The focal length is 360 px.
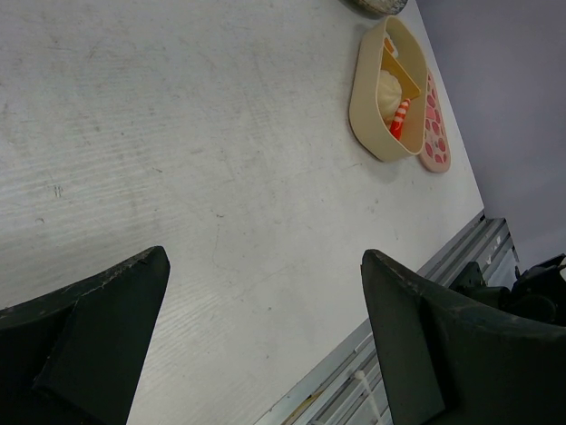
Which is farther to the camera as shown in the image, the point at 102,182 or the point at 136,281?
the point at 102,182

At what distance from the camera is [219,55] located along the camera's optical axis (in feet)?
1.019

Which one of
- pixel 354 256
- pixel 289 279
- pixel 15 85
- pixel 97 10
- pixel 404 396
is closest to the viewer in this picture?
pixel 404 396

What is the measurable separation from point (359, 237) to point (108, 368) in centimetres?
32.5

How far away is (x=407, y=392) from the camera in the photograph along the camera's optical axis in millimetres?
98

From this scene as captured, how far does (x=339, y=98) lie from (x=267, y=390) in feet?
1.044

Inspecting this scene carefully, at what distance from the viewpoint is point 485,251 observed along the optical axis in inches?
24.81

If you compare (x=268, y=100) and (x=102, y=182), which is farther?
(x=268, y=100)

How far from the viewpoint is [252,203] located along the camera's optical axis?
0.303 m

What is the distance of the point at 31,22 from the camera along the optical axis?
0.215 meters

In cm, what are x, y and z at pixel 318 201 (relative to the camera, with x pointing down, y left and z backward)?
(-1.1, -3.6, -36.0)

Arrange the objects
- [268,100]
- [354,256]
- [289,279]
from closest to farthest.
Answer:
[289,279]
[268,100]
[354,256]

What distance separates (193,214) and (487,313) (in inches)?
8.54

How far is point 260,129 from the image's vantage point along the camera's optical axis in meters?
0.326

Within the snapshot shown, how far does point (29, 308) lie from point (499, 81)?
2.454 feet

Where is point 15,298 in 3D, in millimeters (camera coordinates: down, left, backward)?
(46, 143, -184)

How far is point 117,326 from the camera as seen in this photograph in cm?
10.4

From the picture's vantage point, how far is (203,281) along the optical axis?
0.260m

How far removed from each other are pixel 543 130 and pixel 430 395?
69.5 cm

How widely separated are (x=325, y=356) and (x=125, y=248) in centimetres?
20.5

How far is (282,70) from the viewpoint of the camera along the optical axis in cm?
36.1

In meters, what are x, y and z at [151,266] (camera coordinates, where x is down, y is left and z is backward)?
(0.020, 0.049, -0.133)

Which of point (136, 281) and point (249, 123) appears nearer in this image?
point (136, 281)
